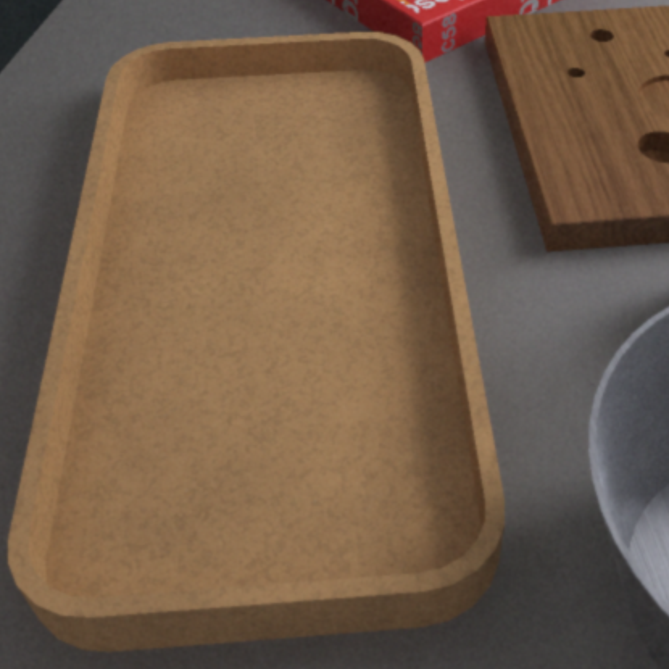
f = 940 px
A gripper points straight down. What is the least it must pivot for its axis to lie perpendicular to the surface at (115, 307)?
Approx. 0°.
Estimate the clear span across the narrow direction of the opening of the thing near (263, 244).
Approx. 12.8 cm.
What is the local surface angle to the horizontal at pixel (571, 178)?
Approx. 0°.
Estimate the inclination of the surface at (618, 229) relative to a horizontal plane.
Approx. 90°.
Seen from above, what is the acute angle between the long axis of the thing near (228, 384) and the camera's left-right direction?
Approx. 88°.
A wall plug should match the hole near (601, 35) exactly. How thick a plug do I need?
Approx. 1.1 cm.
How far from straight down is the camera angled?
Approx. 42°.
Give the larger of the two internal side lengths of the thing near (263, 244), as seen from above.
Approx. 26.8 cm.
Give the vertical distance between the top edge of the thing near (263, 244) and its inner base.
Approx. 1.6 cm.
